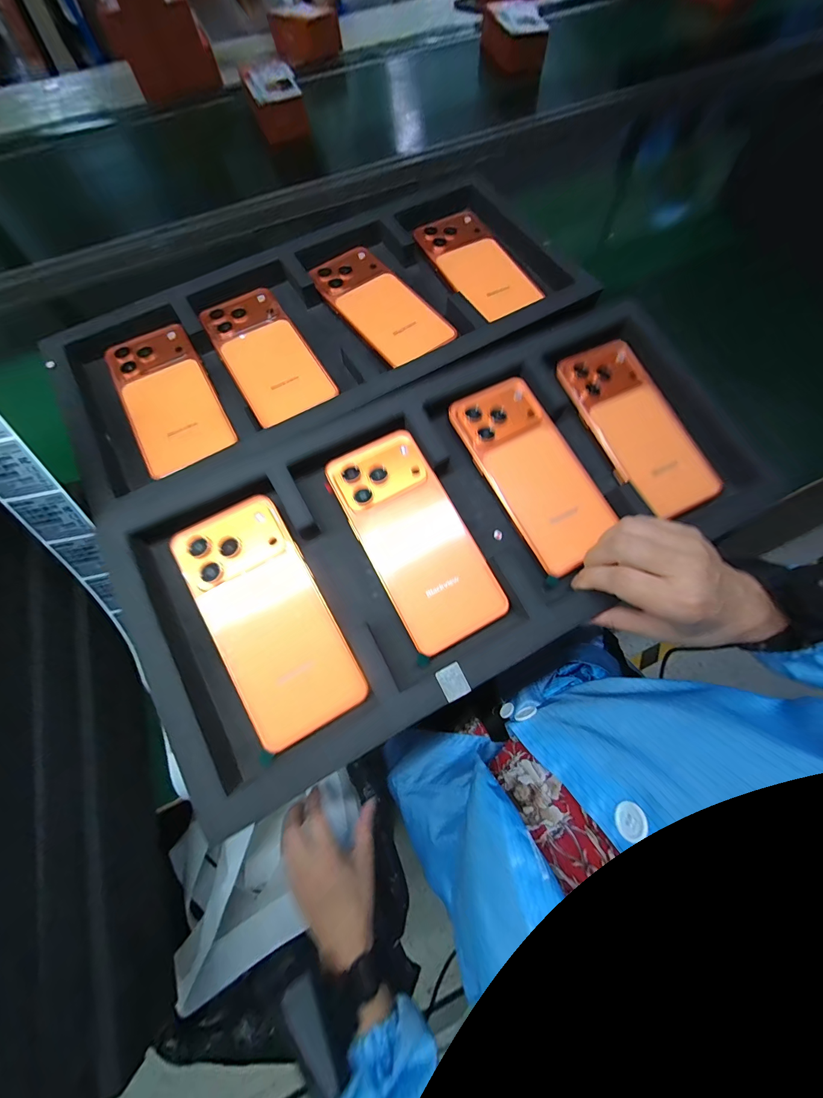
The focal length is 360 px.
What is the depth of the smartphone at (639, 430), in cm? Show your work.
Opposite edges: (581, 352), (690, 510)
True span across the line of sight ~ 16.6 cm
Span in pixels = sqrt((690 - 581)**2 + (510 - 352)**2) = 192 px
Distance from the camera = focal length * true span / span in pixels = 360 * 16.6 / 192 = 31.1 cm
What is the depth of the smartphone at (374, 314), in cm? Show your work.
Opposite edges: (333, 258), (429, 353)
True span across the line of sight ~ 13.4 cm
Span in pixels = sqrt((429 - 333)**2 + (353 - 258)**2) = 135 px
Distance from the camera = focal length * true span / span in pixels = 360 * 13.4 / 135 = 35.7 cm
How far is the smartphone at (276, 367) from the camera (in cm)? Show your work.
Opposite edges: (234, 298), (302, 412)
True span across the line of sight ~ 12.5 cm
Span in pixels = sqrt((302 - 234)**2 + (412 - 298)**2) = 133 px
Distance from the camera = focal length * true span / span in pixels = 360 * 12.5 / 133 = 33.8 cm
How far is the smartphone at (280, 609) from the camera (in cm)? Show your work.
Opposite edges: (215, 514), (321, 729)
True span across the line of sight ~ 16.5 cm
Span in pixels = sqrt((321 - 215)**2 + (729 - 514)**2) = 240 px
Distance from the camera = focal length * true span / span in pixels = 360 * 16.5 / 240 = 24.8 cm
